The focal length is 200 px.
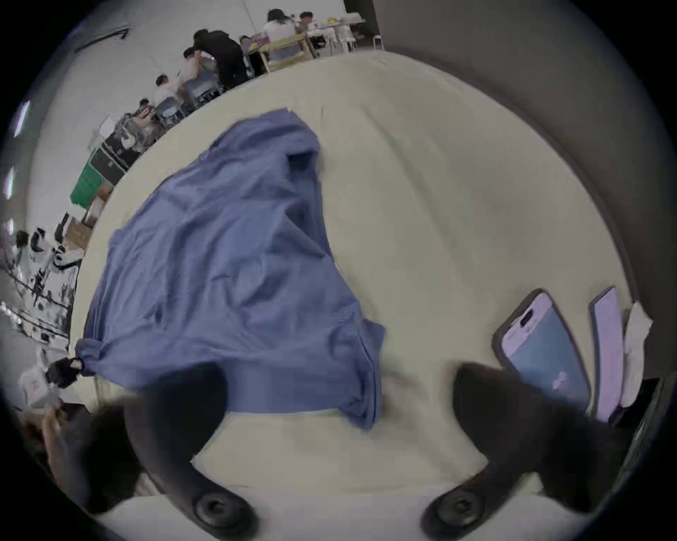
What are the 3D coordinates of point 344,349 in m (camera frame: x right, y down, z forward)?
(0.005, 0.058, 0.141)

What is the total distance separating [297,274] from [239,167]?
0.629ft

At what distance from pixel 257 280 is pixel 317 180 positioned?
124mm

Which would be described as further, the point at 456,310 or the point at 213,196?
the point at 213,196

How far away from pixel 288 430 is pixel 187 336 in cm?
17.0

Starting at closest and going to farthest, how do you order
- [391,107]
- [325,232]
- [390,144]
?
[325,232]
[390,144]
[391,107]

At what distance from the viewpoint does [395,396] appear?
0.123 meters

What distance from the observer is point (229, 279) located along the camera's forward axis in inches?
7.19

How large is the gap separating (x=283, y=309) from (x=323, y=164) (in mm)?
170

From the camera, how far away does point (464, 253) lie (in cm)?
14.4

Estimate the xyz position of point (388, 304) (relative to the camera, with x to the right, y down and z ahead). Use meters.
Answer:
(0.037, 0.025, 0.144)

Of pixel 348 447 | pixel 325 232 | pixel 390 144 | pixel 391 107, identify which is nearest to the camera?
pixel 348 447

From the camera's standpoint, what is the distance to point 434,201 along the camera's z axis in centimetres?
16.7

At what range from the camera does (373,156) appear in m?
0.205

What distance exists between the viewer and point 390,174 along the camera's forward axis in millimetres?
190

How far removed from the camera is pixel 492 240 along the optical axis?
0.464 feet

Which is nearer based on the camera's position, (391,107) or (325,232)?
(325,232)

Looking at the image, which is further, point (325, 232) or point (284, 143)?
point (284, 143)

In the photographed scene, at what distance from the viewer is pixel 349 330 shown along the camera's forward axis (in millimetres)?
143

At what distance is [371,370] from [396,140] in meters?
0.251

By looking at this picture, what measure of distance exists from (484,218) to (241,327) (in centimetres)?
24.7

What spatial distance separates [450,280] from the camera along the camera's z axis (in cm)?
13.9

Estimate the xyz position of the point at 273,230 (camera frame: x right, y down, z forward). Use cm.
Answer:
(-5.8, -3.7, 17.3)
